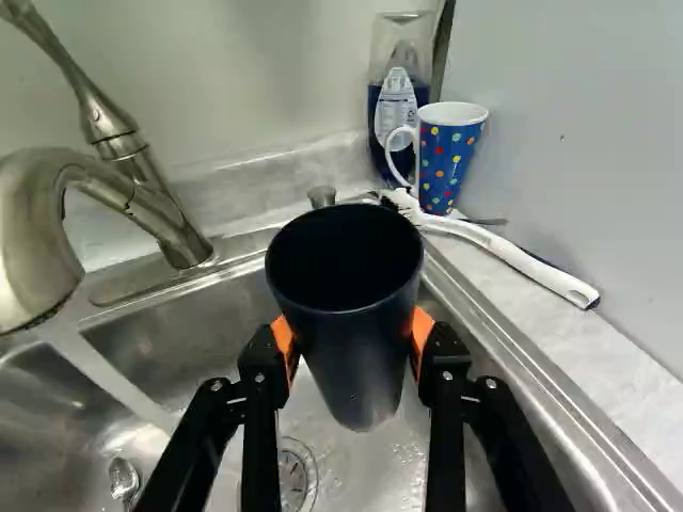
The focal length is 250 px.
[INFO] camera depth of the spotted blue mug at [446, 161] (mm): 332
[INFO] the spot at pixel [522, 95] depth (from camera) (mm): 280
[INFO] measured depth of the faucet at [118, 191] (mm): 202
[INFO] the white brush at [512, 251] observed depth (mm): 315
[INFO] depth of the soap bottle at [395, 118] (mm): 366
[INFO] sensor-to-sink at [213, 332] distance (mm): 367
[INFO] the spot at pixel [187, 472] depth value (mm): 86
